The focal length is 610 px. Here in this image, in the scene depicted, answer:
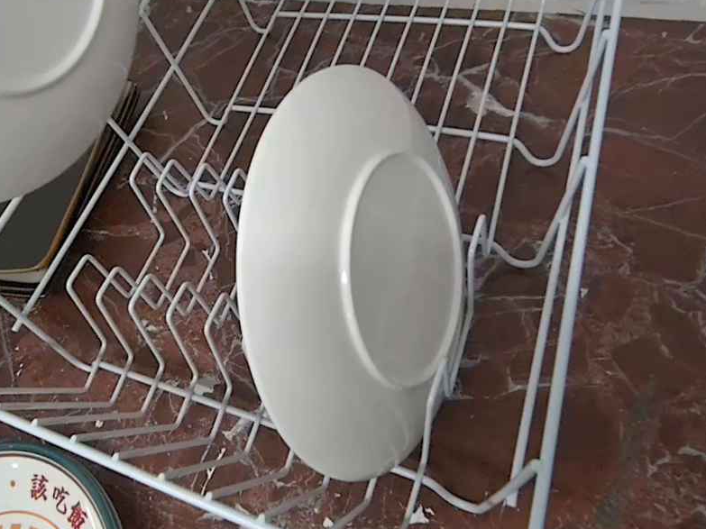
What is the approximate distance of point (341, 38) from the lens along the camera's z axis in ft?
1.837

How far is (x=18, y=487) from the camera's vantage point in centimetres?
37.6

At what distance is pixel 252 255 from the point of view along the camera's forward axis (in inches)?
9.79

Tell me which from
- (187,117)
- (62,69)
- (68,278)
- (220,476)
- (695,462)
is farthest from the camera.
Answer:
(187,117)

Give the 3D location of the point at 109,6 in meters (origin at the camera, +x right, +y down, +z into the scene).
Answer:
(-0.106, -0.104, 0.245)

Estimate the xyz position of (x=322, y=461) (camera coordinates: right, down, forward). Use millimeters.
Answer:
(-16, 84, 283)

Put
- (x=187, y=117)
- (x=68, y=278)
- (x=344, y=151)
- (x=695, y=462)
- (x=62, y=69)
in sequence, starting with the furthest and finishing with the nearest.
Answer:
1. (x=187, y=117)
2. (x=68, y=278)
3. (x=695, y=462)
4. (x=344, y=151)
5. (x=62, y=69)

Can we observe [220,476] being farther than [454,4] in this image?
No

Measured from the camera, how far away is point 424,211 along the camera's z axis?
0.331 m

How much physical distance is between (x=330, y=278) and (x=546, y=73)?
317 millimetres

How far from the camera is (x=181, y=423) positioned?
402 millimetres

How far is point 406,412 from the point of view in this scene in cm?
31.7

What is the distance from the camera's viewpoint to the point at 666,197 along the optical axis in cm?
43.2

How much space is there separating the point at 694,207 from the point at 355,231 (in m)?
0.263

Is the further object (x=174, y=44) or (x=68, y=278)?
(x=174, y=44)

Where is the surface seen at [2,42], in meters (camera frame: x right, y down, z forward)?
(-0.131, -0.077, 0.207)

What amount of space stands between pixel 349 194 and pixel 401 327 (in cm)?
7.0

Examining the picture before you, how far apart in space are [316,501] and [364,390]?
115mm

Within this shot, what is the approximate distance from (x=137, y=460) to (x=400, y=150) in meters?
0.255

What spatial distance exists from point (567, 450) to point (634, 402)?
4.6 cm

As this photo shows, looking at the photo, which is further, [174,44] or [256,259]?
[174,44]

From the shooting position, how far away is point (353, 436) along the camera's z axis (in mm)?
290

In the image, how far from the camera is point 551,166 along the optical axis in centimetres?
45.7
